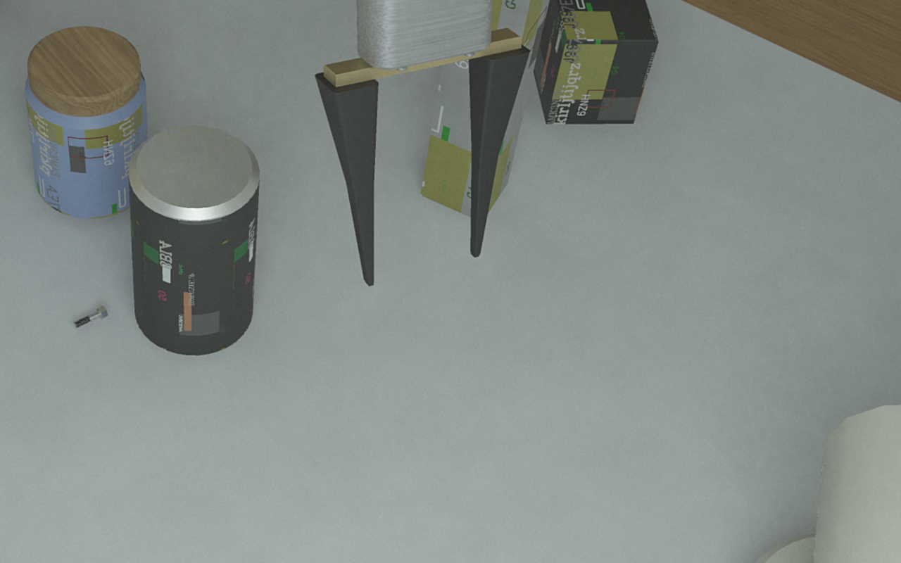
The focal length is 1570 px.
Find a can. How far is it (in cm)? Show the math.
Pixel: (193, 238)
Endpoints: (131, 241), (256, 241)
Size in the image = 256 − 131 = 125 px
Real size ≈ 6.4 cm
Depth = focal length × real size ÷ size in the image = 1570 × 6.4 ÷ 125 = 80.4 cm
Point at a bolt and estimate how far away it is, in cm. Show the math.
Pixel: (91, 317)
Endpoints: (74, 326), (106, 310)
Size in the image = √((106 − 74)² + (326 − 310)²) = 36 px
Real size ≈ 2.0 cm
Depth = focal length × real size ÷ size in the image = 1570 × 2.0 ÷ 36 = 87.2 cm
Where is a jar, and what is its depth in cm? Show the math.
Pixel: (85, 119)
Endpoints: (78, 26), (99, 218)
Size in the image = √((99 − 78)² + (218 − 26)²) = 193 px
Real size ≈ 11.2 cm
Depth = focal length × real size ÷ size in the image = 1570 × 11.2 ÷ 193 = 91.1 cm
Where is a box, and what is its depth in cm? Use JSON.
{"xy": [594, 60], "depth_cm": 98.2}
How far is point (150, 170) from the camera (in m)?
0.789
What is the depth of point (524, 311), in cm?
92.0
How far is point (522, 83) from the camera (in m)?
0.896
